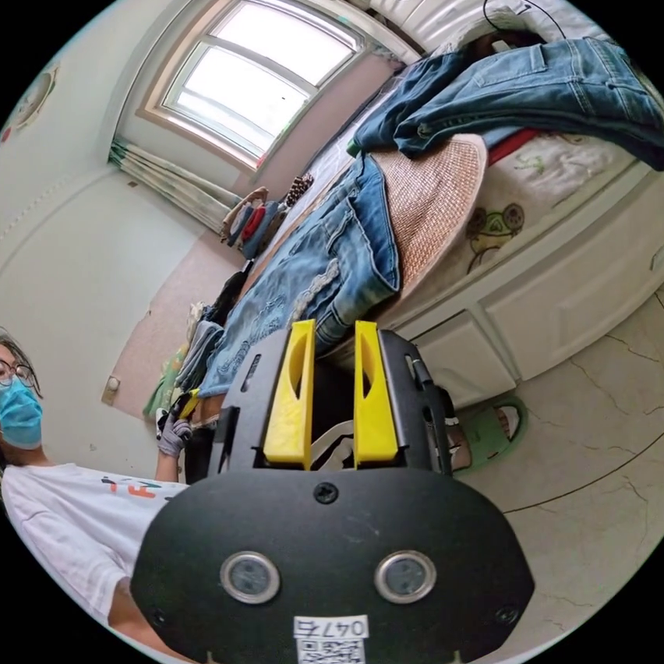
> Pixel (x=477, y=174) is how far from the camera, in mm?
167 millimeters
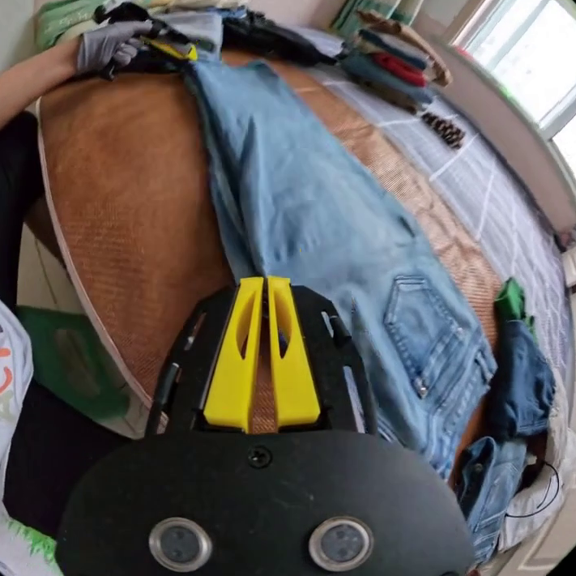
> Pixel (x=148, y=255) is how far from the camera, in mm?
315 millimeters
